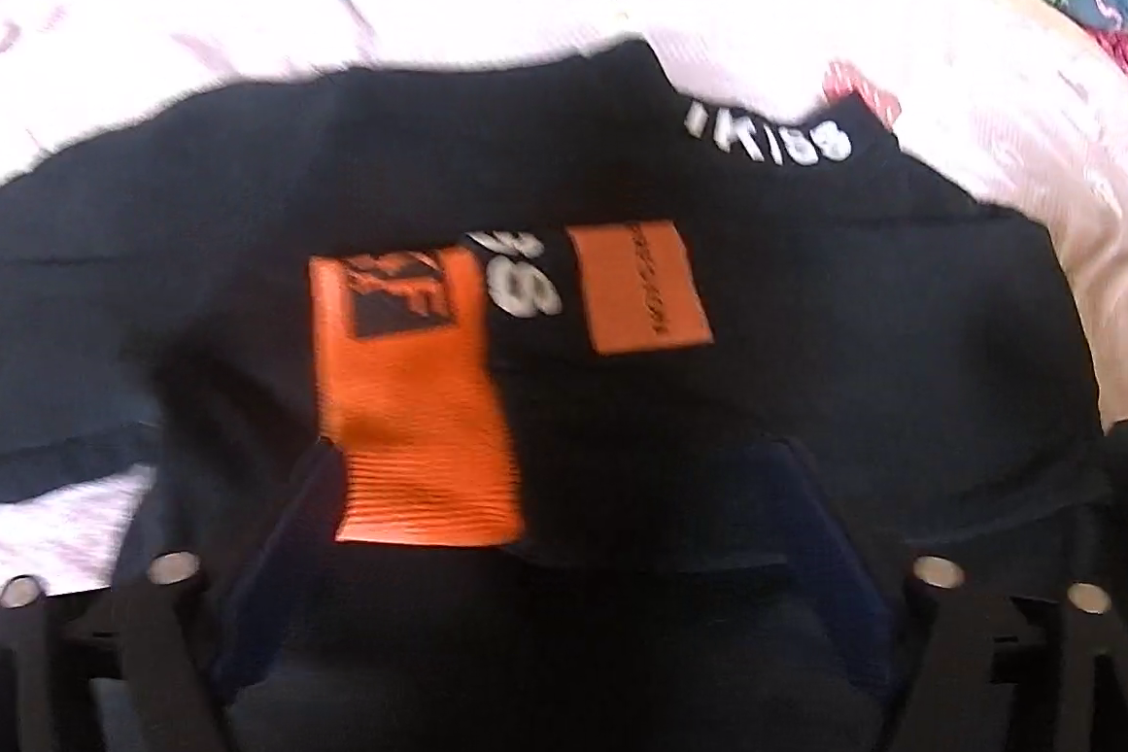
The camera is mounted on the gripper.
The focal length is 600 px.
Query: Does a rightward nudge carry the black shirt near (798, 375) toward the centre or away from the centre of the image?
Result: Away from the centre
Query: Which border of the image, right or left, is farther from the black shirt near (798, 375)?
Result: Left
